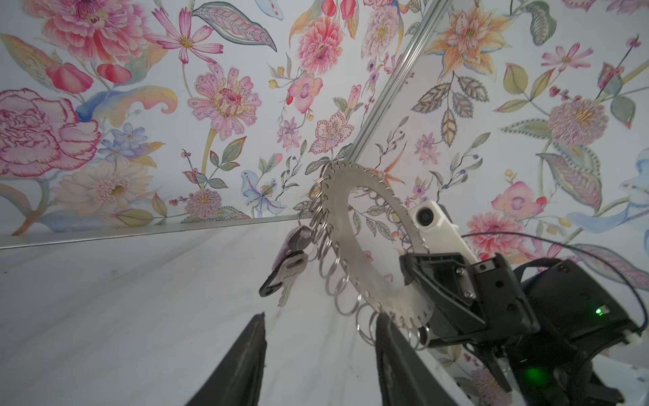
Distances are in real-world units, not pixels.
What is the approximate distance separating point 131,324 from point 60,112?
0.321 m

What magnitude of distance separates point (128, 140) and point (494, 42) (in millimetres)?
888

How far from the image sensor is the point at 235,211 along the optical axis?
2.256 feet

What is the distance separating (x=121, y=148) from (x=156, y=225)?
19.0cm

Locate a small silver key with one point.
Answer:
[286, 267]

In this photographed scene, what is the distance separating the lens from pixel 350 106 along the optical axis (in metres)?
0.734

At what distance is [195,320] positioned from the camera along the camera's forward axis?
40.0 centimetres

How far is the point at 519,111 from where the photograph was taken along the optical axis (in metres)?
0.574

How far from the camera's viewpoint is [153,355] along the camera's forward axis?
335 millimetres

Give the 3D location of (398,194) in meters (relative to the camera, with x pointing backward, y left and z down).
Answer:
(-0.774, -0.262, -0.010)

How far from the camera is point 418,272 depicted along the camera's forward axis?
192 mm

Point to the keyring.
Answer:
(365,267)

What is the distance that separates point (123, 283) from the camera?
1.277 feet

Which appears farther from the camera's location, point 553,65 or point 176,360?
point 553,65

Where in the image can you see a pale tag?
(293, 239)

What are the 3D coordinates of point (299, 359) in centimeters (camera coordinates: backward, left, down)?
(-43.8, 4.0, 29.1)

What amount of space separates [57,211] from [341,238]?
0.546 meters

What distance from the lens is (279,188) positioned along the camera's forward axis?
2.495 ft

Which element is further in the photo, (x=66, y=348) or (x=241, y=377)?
(x=66, y=348)

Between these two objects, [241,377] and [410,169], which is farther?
[410,169]
